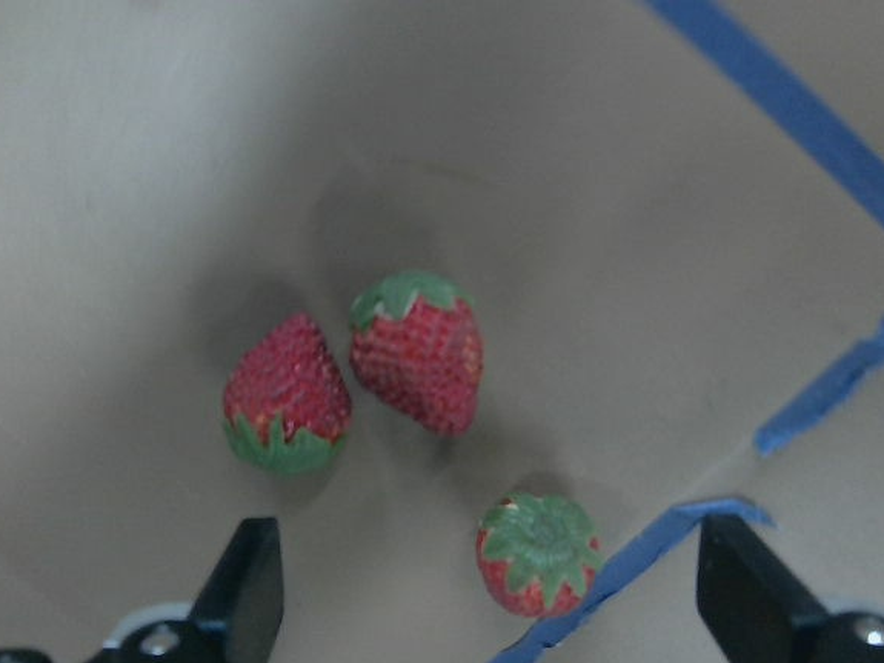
1. what in-plane offset gets the end effector aligned with the red strawberry seen at x=288, y=400 in the wrist cam view
Report lengths in inches. Answer in JSON. Positive means right and down.
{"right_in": -1.8, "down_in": -1.1}
2. Along the approach axis only, how far from the fingertips to the red strawberry seen at x=288, y=400 in inches? Answer in JSON.
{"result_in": 0.6}
